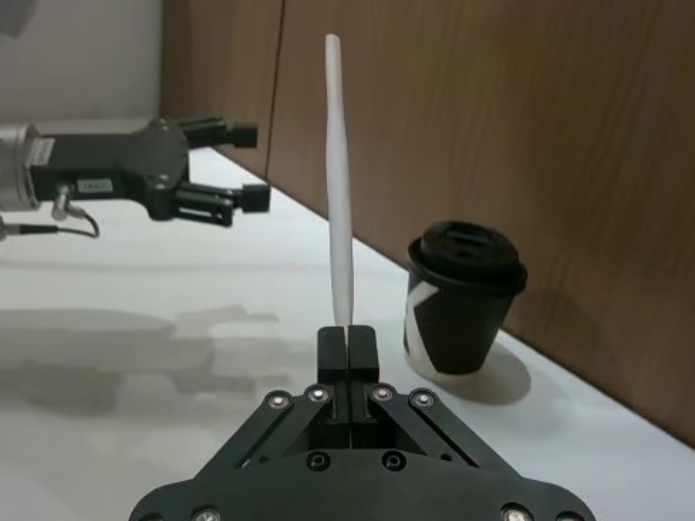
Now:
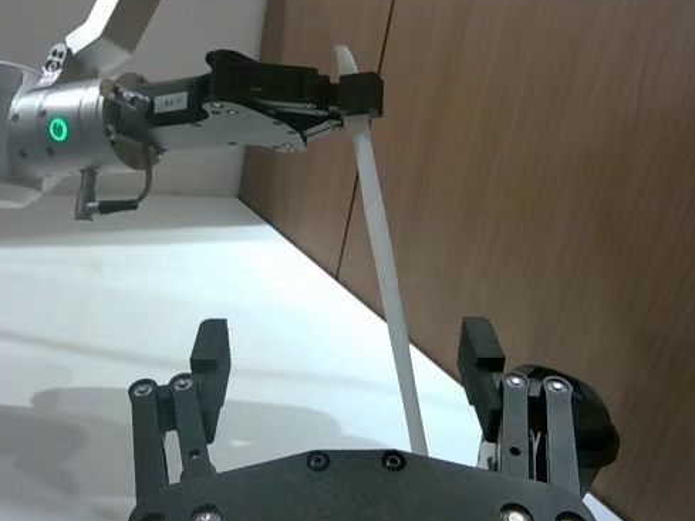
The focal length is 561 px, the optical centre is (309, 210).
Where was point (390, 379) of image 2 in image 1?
[323, 260]
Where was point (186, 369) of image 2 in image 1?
[119, 272]
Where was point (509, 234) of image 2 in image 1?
[422, 108]
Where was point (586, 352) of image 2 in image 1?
[497, 208]
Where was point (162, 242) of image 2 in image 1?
hidden
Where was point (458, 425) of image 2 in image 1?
[390, 295]
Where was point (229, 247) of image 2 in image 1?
hidden
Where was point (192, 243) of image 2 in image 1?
hidden
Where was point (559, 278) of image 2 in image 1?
[470, 143]
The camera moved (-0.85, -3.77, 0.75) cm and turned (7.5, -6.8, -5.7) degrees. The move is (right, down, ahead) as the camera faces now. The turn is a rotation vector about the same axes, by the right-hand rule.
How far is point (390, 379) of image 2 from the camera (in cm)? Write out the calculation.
In image 1: (323, 260)
Lens distortion: small
With the camera's turn undone = (323, 260) rotated by (-7.5, 6.8, 5.7) degrees = (382, 341)
Disparity in y = 341 - 379 = -38 px
Pixels from centre = 341 - 210 = 131 px
Depth = (focal length × move down - pixels from centre × move ahead) / disparity = (561 × (-3.77) - 131 × 0.75) / (-38) = (-2114.97 - 98.25) / (-38) = -2213.22 / (-38) = 58.2 cm
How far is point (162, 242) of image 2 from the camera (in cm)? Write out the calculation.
In image 1: hidden, so can't triangulate
Depth ≈ 82.4 cm
